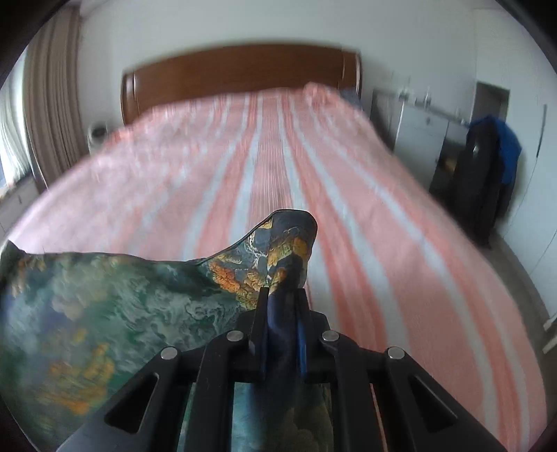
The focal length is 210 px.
Can you tell how far the point at (x=371, y=200) is from the camera? Measure in m. Answer: 0.425 m
Can you tell how far the point at (x=396, y=329) is from the camera? Measure in m. Answer: 0.206 m
Can you tell how far the point at (x=196, y=78) is from the camera? Measure in m. Answer: 1.158 m
Can you tell how far the point at (x=287, y=75) is from the camera? Measure in m. Answer: 1.207 m
Can you tell how far the point at (x=239, y=64) is from the camera? Measure in m. Answer: 1.139 m
Can you tell how far the point at (x=382, y=160) is from the camera? Measure in m. Answer: 0.708 m
Along the viewing direction, how far away is the point at (x=176, y=151)? Measure in m. Answer: 0.713 m
